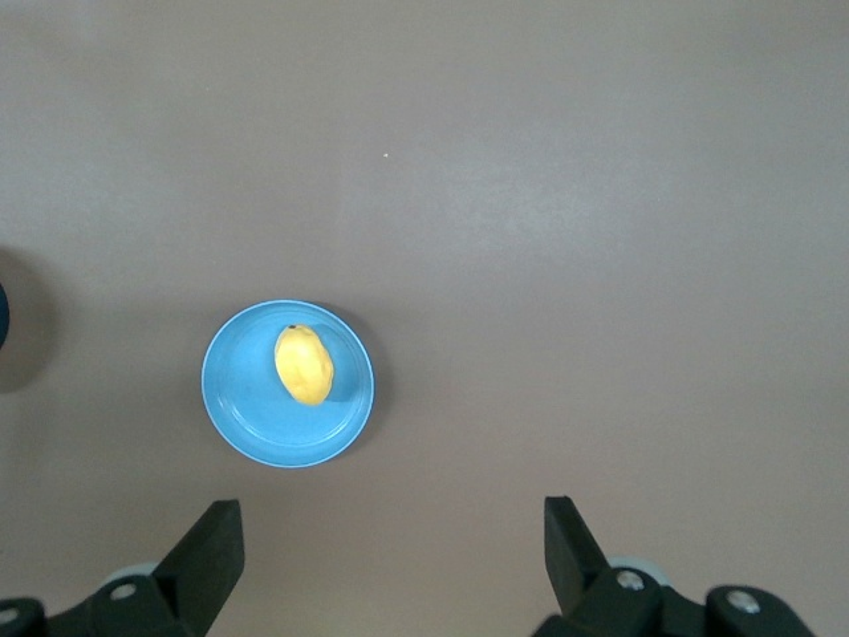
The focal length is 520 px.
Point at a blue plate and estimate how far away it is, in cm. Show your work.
Location: (281, 431)
Edges: (202, 384), (373, 384)
Apparent size = 373 - 202 = 171 px
Actual size ≈ 19.7 cm
Distance from the camera = focal length * actual size / apparent size = 520 * 19.7 / 171 = 59.9 cm
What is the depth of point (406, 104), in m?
0.566
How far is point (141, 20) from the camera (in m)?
0.554
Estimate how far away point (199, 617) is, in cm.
12.1
